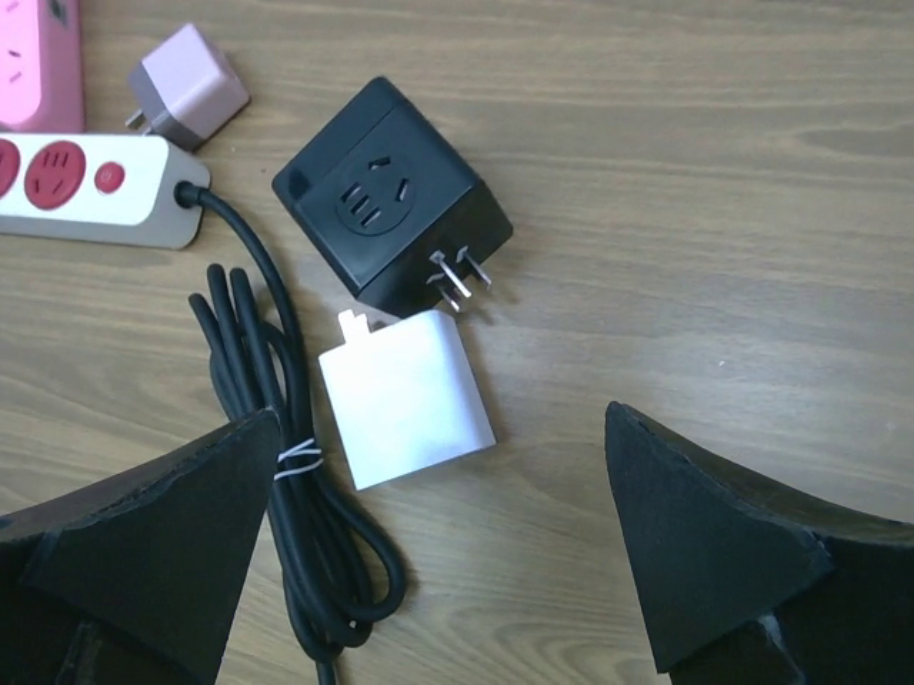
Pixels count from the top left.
Would a leftward swipe starting at the white charger near x=402, y=384, as seen by the camera, head toward the white power strip near x=100, y=189?
(A) no (B) yes
Answer: (B) yes
Suppose the white charger near x=402, y=384 is pushed on its left side, camera view. Does it slide toward the white power strip near x=100, y=189?
(A) yes (B) no
Answer: (B) no
For a loop over y counting down from height-1 in top-left-origin pixel coordinates, which is reached first, the white power strip near x=100, y=189 or the white charger near x=402, y=384?
(A) the white power strip (B) the white charger
Answer: (B) the white charger
Suppose two copies of the small pink-grey adapter near x=189, y=92 slid sideways at the same speed in opposite directions. Which way, right or left, is the one that exits the photo first going?
(A) left (B) right
Answer: (A) left
Which is nearer to bumping into the bottom border of the picture: the white power strip near x=100, y=189 or the white charger near x=402, y=384?
(A) the white charger (B) the white power strip
Answer: (A) the white charger
